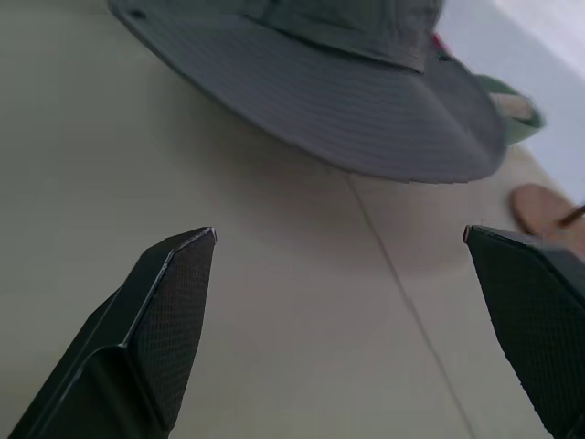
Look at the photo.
nearer to lens (the spot at [140, 355] / the spot at [497, 255]):
spot at [140, 355]
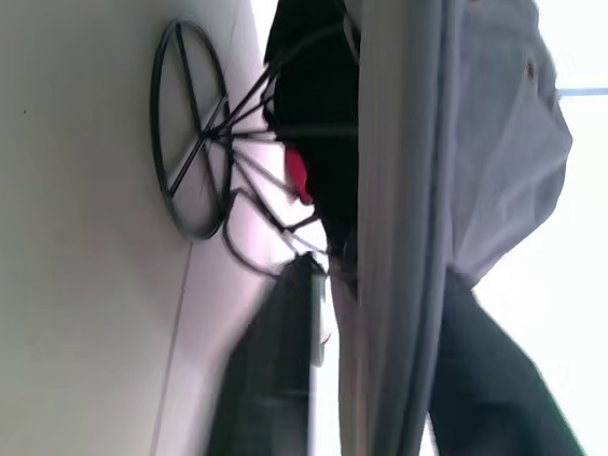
nearer to lens (the spot at [295, 282] / the spot at [425, 336]):
spot at [425, 336]
